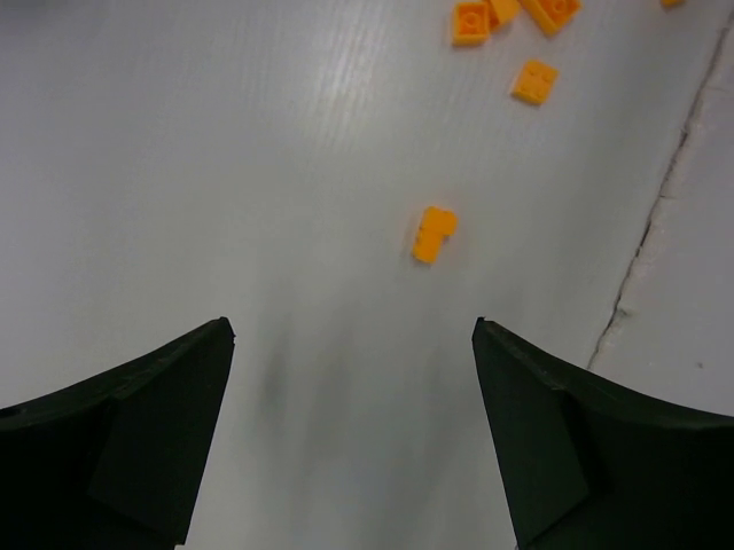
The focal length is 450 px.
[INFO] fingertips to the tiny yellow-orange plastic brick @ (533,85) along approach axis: 0.128 metres
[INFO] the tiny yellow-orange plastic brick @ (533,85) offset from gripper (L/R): right: 0.087 metres
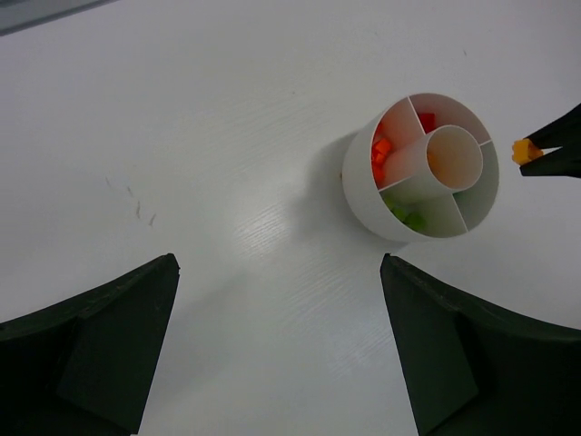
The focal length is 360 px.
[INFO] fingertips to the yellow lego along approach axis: 0.121 metres
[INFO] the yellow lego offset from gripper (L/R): right: 0.178 metres
